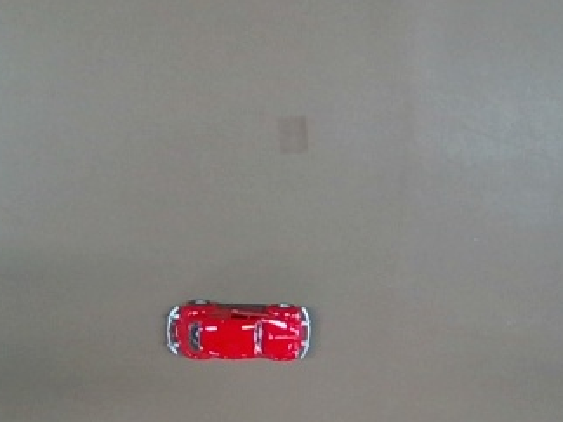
What's the distance to the toy at (238,332) from the camera position? Answer in a sentence.
The scene depth at the toy at (238,332) is 53.0 cm.
Estimate the distance from the camera to the spot at pixel (261,412). Answer in a sentence.
Along the camera's viewing axis, the spot at pixel (261,412) is 57.2 cm out.
Camera-to-spot at pixel (395,292) range? Answer in a sentence.
Looking through the camera, the spot at pixel (395,292) is about 57.0 cm away.
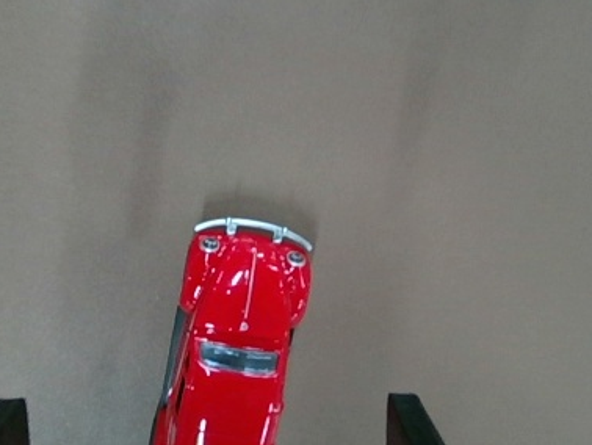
What's the distance to the spot at pixel (199,401) from the camera position? Answer in a sentence.
The scene depth at the spot at pixel (199,401) is 19.9 cm.
Estimate the distance from the camera to the red beetle toy at (227,389). Answer in a sentence.
Along the camera's viewing axis, the red beetle toy at (227,389) is 19.9 cm out.
Camera-to-spot at pixel (85,289) range? Answer in a sentence.
Looking through the camera, the spot at pixel (85,289) is about 22.2 cm away.
